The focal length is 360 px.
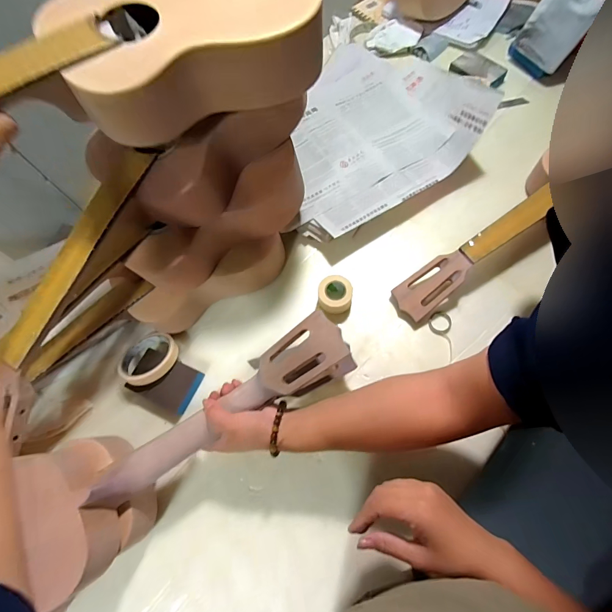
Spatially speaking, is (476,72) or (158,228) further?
(476,72)

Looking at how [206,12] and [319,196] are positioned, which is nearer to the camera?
[206,12]

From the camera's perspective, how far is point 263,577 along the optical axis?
0.459 meters

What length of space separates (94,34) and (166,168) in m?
0.131

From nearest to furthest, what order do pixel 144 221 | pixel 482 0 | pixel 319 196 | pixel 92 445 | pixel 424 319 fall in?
pixel 92 445, pixel 144 221, pixel 424 319, pixel 319 196, pixel 482 0

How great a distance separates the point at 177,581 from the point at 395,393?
1.251ft

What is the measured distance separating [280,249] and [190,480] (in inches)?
14.97

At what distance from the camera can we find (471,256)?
21.04 inches

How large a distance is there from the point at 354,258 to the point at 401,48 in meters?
0.535

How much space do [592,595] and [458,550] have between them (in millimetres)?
1047

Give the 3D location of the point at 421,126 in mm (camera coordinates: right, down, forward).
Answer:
(223, -341, 680)

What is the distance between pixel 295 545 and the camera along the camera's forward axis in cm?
46.9

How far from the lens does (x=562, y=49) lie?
0.693 meters

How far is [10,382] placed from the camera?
0.420 m

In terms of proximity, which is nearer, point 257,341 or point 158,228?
point 158,228

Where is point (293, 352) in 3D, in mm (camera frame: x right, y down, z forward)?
(-13, 58, 428)

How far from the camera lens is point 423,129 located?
676 millimetres

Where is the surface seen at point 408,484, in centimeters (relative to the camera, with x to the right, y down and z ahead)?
(9.9, 17.2, 32.8)

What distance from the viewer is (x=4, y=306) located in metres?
0.563

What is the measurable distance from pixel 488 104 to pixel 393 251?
0.937ft

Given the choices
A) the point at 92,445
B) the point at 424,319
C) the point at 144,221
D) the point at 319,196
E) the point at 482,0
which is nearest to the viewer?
the point at 92,445

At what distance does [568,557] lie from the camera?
88.2 cm

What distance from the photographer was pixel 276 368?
1.411 feet
